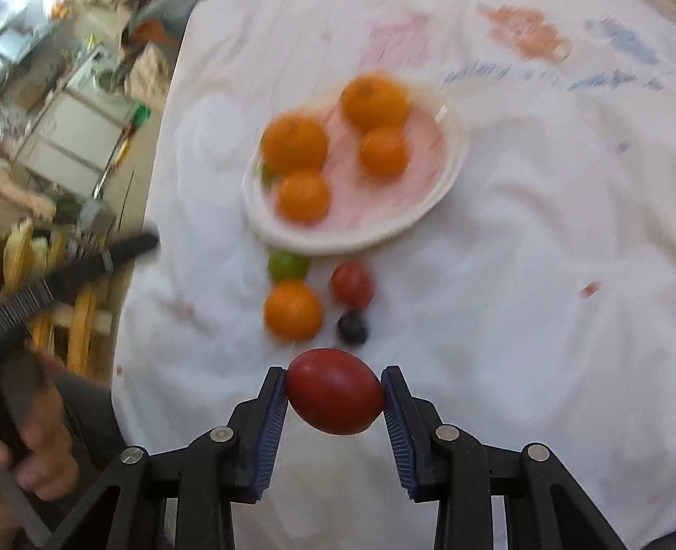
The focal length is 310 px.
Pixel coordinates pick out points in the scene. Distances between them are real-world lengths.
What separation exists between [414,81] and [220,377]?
0.335 m

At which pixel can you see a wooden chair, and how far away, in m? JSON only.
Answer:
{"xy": [69, 309], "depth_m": 1.130}

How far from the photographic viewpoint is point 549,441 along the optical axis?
12.2 centimetres

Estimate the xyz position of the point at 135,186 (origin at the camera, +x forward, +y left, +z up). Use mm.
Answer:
(1522, 1204, 549)

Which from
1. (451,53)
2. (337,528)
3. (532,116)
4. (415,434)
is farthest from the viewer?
(451,53)

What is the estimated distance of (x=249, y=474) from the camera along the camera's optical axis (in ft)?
0.202

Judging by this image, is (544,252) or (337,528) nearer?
(337,528)

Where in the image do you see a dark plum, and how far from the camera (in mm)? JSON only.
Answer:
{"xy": [353, 328], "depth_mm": 204}

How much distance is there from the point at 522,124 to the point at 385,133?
0.116 meters

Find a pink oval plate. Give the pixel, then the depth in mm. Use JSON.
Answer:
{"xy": [427, 203], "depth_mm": 200}

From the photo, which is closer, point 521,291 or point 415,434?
point 415,434

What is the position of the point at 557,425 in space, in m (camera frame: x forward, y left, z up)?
(0.124, -0.121, -0.079)

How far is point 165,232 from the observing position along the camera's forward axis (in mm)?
301

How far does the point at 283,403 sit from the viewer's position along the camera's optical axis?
0.105 meters

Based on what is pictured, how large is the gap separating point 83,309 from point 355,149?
1.447 meters

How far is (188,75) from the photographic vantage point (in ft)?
1.278

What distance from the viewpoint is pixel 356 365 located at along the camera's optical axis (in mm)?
109

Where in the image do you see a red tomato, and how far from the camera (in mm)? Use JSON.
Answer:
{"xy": [335, 390], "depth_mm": 101}

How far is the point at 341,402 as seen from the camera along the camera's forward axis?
10.0 centimetres

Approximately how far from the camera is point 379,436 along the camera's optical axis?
167mm

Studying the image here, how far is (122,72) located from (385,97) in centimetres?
87.3
